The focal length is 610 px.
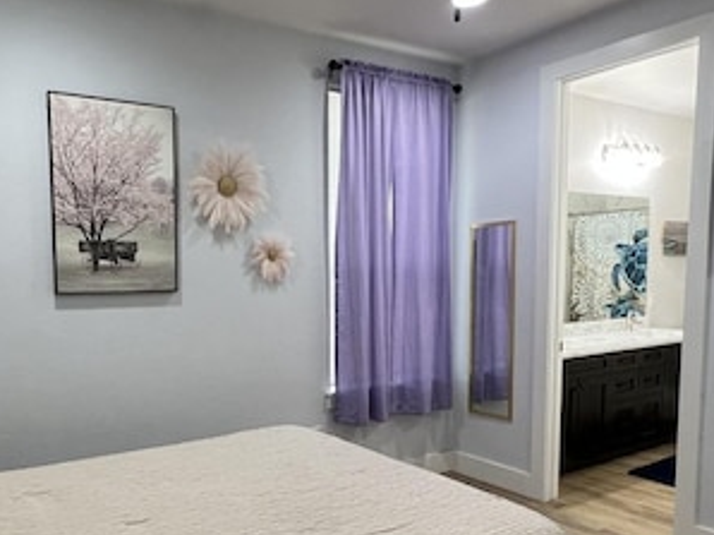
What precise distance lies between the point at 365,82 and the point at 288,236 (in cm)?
101

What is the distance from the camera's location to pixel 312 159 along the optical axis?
3.57 metres

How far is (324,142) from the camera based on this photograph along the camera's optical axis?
143 inches

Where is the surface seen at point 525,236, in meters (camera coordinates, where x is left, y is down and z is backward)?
(-0.95, -0.15, -3.88)

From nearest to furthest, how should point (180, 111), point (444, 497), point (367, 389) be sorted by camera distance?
point (444, 497)
point (180, 111)
point (367, 389)

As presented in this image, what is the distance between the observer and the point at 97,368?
8.97 feet

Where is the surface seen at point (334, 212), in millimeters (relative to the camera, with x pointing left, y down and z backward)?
(165, -298, -3642)

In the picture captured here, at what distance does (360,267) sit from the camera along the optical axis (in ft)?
12.0

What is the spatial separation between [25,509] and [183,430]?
1287mm

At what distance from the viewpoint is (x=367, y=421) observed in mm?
3687

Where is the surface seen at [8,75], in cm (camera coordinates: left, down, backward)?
(152, -82, -255)

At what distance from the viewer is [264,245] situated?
332cm

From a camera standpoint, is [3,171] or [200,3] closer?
[3,171]

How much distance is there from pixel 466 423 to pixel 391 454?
603mm

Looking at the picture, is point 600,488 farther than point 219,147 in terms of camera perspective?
Yes

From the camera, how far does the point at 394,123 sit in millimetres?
3858

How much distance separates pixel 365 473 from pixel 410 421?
193 cm

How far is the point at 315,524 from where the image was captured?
171 centimetres

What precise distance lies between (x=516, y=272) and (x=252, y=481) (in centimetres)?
237

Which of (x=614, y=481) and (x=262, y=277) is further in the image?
(x=614, y=481)

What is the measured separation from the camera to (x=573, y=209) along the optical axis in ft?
16.5

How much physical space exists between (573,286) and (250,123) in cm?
297

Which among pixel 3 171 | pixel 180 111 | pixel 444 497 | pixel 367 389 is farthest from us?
pixel 367 389
